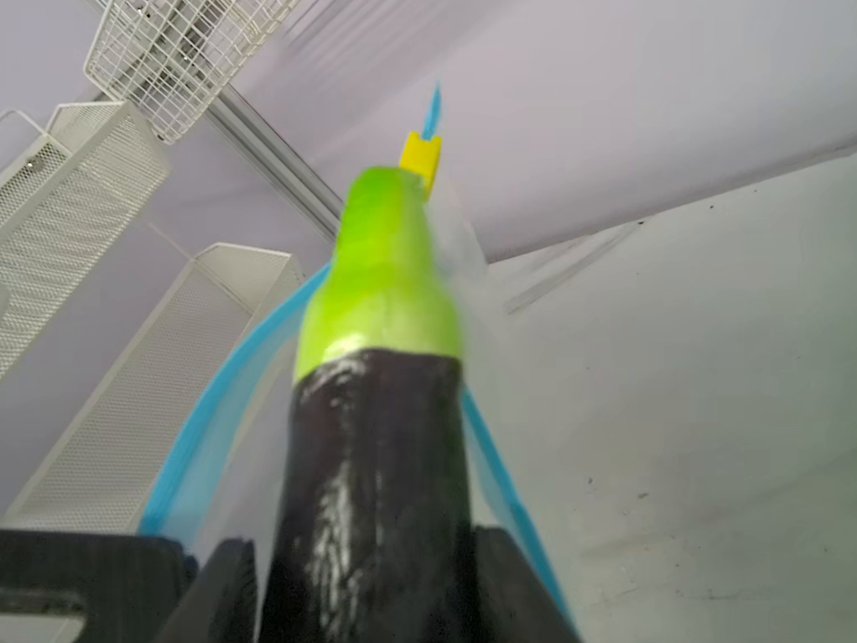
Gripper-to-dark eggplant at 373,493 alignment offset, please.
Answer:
0.3 cm right / 2.4 cm up
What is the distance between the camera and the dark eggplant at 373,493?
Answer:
7.7 cm
